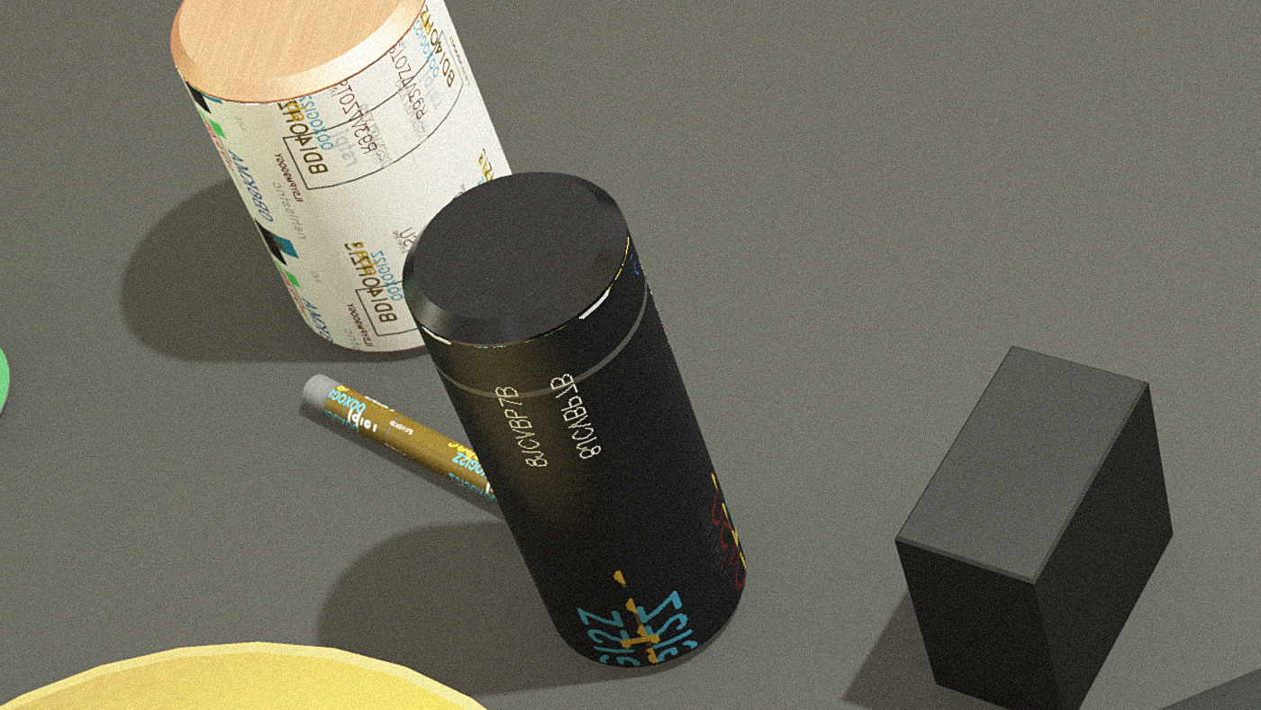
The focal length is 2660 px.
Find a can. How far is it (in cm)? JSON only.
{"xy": [340, 142], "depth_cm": 71.1}
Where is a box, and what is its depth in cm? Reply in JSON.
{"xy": [1038, 532], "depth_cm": 60.2}
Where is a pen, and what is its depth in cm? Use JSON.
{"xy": [397, 433], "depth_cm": 74.3}
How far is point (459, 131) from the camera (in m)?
0.737
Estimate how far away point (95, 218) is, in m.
0.852
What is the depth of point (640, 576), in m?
0.650
